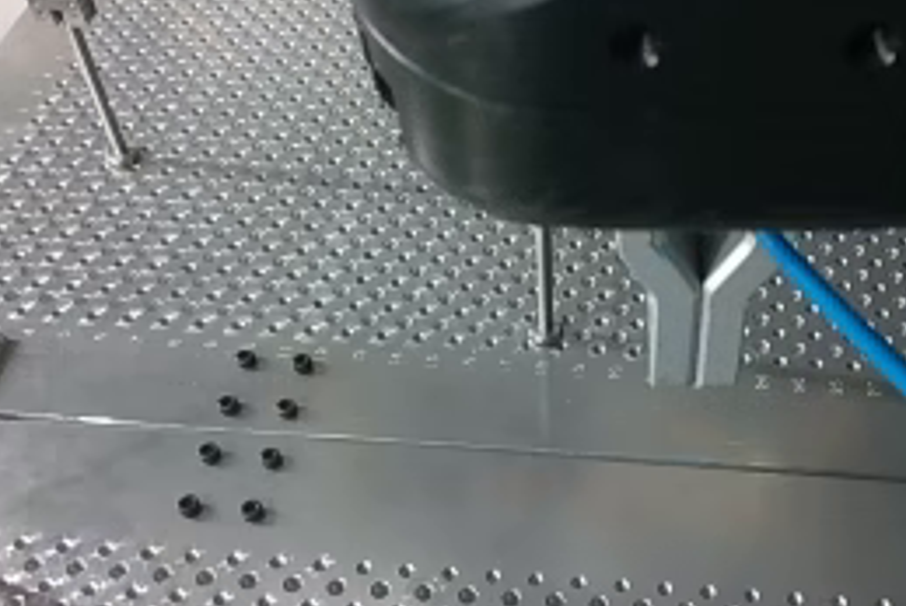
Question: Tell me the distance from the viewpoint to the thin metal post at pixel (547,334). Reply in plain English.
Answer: Approximately 58.4 cm.

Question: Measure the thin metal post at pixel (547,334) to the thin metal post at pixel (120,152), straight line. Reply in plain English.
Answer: It's about 30.5 cm.

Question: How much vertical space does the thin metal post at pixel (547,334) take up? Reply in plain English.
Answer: I'd say 6.8 cm.

